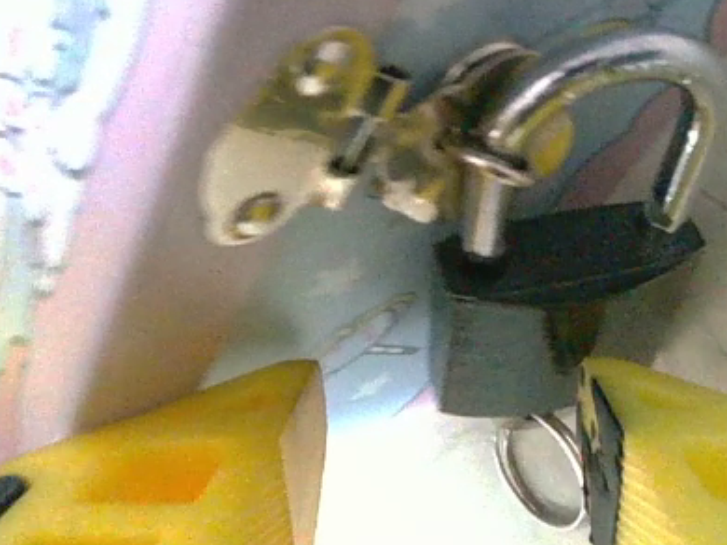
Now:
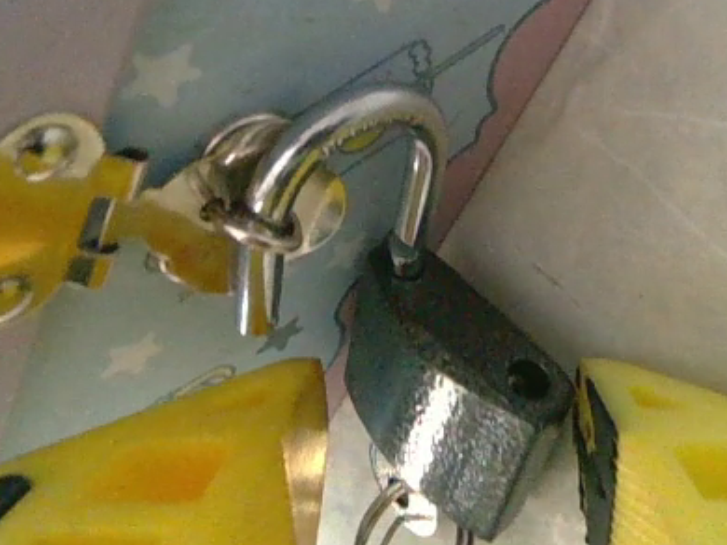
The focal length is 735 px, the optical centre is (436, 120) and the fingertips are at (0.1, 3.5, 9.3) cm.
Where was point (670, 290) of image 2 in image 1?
out of view
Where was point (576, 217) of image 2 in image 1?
out of view
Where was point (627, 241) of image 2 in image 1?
out of view
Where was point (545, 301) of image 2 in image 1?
[712, 228]
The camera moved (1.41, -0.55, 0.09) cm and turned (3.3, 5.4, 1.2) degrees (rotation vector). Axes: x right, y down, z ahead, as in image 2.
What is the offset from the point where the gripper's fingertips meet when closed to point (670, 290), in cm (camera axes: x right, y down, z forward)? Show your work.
Match in image 1: out of view, so can't triangulate
Estimated depth: about 9.0 cm
Right of the camera = (x - centre x) * depth / focal length = (670 - 436) * 9.0 / 735 = 2.9 cm
Down from the camera = (y - centre y) * depth / focal length = (290 - 120) * 9.0 / 735 = 2.1 cm
From the fingertips = (right, down, depth) - fingertips = (2.9, 2.1, 9.0) - (0.1, 3.5, 9.3) = (2.8, -1.4, -0.3) cm
Is that point where the fingertips would close? maybe
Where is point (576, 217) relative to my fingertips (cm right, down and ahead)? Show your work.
Match in image 1: out of view, so can't triangulate
Estimated depth: about 9.8 cm
Right of the camera = (x - centre x) * depth / focal length = (576 - 436) * 9.8 / 735 = 1.9 cm
Down from the camera = (y - centre y) * depth / focal length = (217 - 120) * 9.8 / 735 = 1.3 cm
From the fingertips = (right, down, depth) - fingertips = (1.9, 1.3, 9.8) - (0.1, 3.5, 9.3) = (1.8, -2.2, 0.5) cm
Is that point where the fingertips would close? maybe
